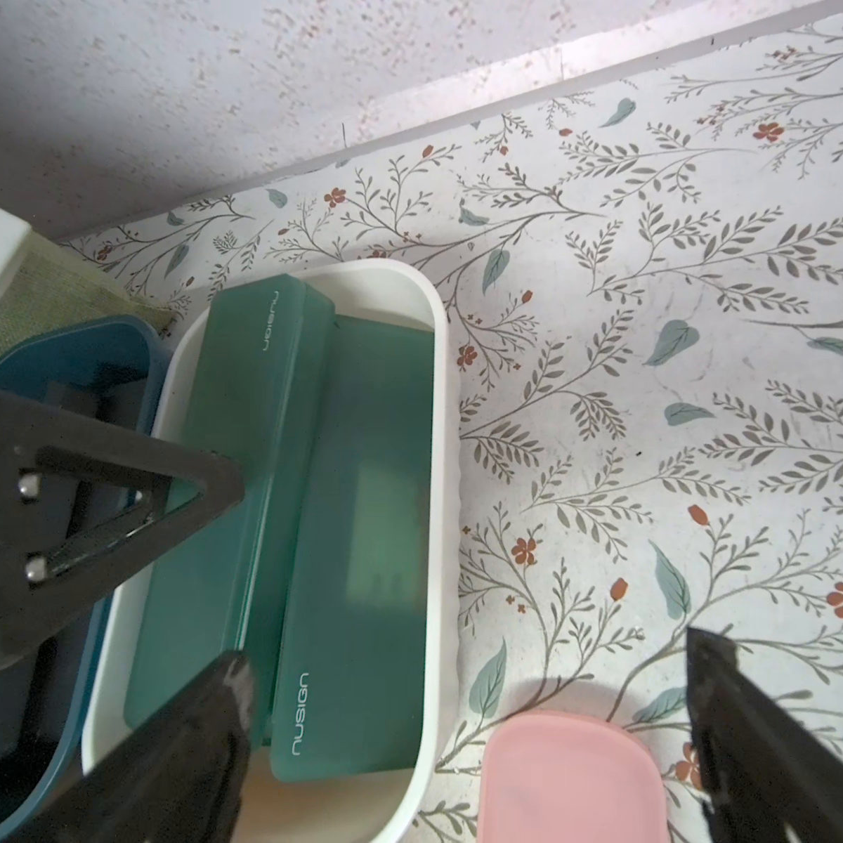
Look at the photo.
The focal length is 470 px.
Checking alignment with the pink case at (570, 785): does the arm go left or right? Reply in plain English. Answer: To grasp the pink case at (570, 785), the jaws have to slide right.
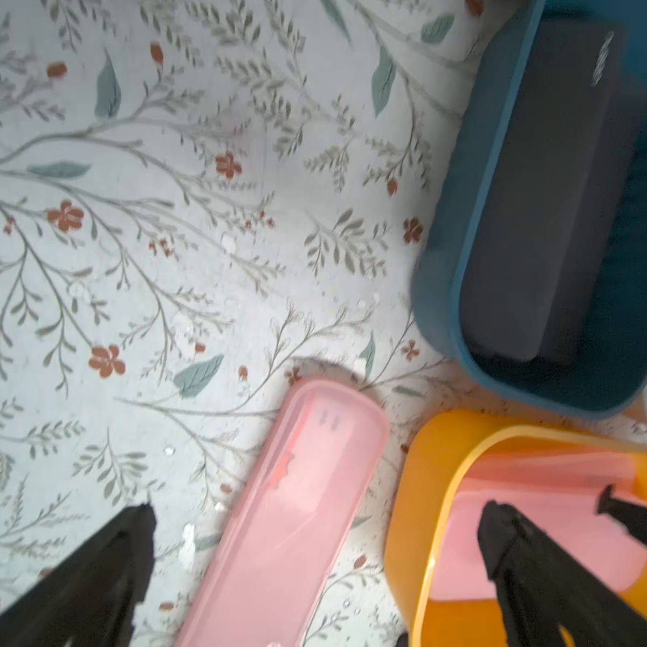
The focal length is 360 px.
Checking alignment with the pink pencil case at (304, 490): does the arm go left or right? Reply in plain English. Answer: To grasp the pink pencil case at (304, 490), the jaws have to slide left.
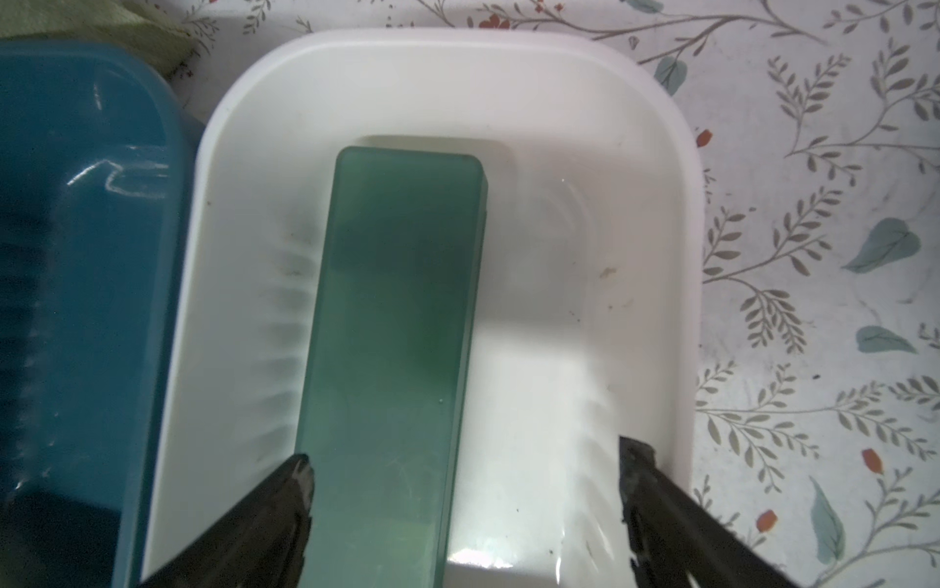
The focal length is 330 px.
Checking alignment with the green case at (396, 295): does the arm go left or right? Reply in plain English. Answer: To grasp the green case at (396, 295), the jaws have to slide left.
